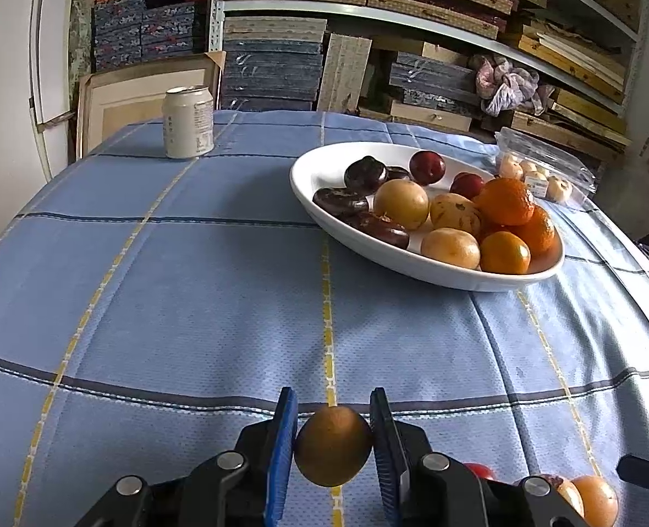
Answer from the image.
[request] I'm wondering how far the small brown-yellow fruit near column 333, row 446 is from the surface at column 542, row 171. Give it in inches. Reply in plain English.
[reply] A straight line from the surface at column 542, row 171 to the small brown-yellow fruit near column 333, row 446 would be 22.0 inches long.
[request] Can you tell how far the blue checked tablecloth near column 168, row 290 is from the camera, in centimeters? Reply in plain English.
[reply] The blue checked tablecloth near column 168, row 290 lies at roughly 20.4 centimeters from the camera.
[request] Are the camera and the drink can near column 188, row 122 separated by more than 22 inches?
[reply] Nope
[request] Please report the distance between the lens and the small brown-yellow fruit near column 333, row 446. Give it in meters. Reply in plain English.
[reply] The camera sees the small brown-yellow fruit near column 333, row 446 at a depth of 0.097 meters.
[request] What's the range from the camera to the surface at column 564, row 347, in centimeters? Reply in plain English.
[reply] The surface at column 564, row 347 is at a depth of 20.0 centimeters.
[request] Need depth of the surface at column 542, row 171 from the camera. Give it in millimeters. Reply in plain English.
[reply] The estimated depth of the surface at column 542, row 171 from the camera is 467 millimeters.
